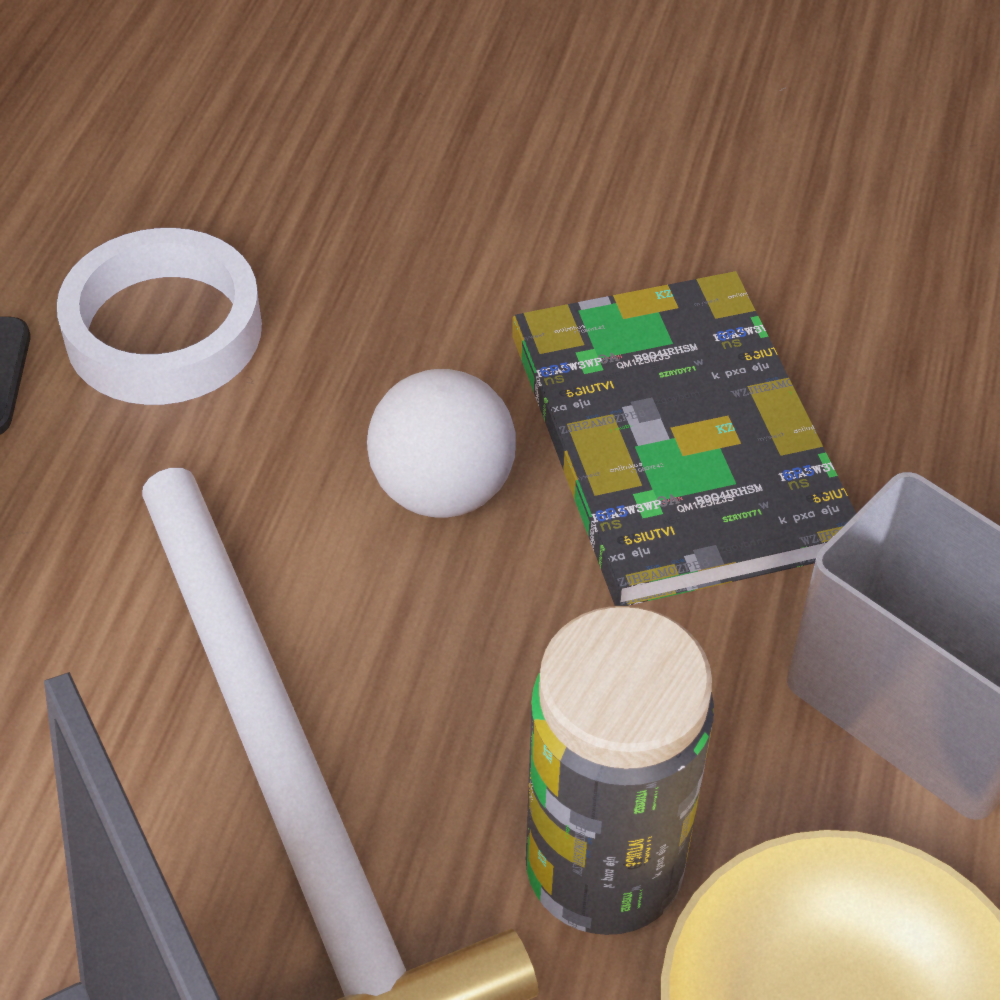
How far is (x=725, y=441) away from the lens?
849 millimetres

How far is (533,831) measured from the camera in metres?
0.684

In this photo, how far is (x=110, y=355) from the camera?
868 millimetres

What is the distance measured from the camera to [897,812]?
2.453 ft

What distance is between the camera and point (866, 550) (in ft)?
2.512

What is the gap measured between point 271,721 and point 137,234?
29.9cm

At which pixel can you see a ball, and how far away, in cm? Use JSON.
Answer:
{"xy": [441, 443], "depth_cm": 79.0}

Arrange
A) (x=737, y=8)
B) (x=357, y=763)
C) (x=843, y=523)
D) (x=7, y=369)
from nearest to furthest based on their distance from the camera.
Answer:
(x=357, y=763) → (x=843, y=523) → (x=7, y=369) → (x=737, y=8)

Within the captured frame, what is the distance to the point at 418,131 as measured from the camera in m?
1.004

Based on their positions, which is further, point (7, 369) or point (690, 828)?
point (7, 369)

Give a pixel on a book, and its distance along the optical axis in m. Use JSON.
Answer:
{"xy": [680, 437], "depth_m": 0.850}

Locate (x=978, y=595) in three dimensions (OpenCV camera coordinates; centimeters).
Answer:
(20.0, 4.0, 76.0)

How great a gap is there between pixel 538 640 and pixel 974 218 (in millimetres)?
357

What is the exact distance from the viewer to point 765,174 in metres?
0.984

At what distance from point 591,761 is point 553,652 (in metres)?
0.039

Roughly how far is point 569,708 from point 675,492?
0.788 ft

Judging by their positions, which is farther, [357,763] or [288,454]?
[288,454]

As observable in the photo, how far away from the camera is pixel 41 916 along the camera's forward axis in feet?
2.354

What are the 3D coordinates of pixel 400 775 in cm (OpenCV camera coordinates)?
(-4.1, 11.5, 75.7)
